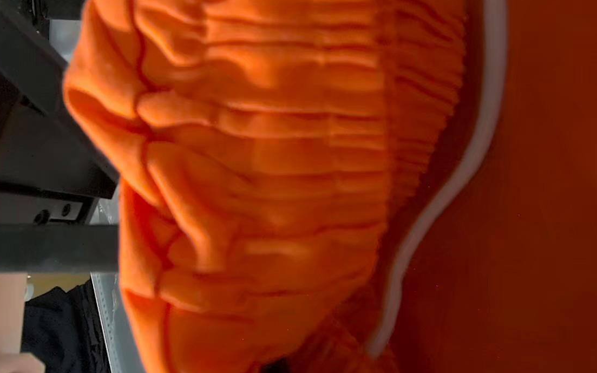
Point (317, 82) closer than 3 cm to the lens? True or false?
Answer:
False
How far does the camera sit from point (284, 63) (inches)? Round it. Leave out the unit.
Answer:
2
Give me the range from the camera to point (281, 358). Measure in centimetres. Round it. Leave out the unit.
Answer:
8
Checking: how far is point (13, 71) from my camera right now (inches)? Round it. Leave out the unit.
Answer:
3
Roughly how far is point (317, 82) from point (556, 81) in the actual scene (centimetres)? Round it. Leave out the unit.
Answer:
5
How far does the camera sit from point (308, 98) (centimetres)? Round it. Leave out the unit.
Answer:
6
